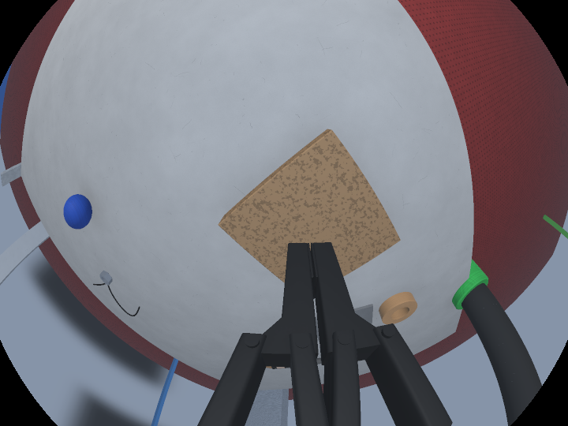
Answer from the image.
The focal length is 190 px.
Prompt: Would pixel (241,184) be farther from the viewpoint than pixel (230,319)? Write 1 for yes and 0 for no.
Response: 0

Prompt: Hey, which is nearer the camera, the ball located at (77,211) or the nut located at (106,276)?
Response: ball

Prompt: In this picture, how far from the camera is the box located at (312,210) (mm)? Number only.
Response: 154

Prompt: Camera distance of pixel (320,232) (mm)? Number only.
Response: 163

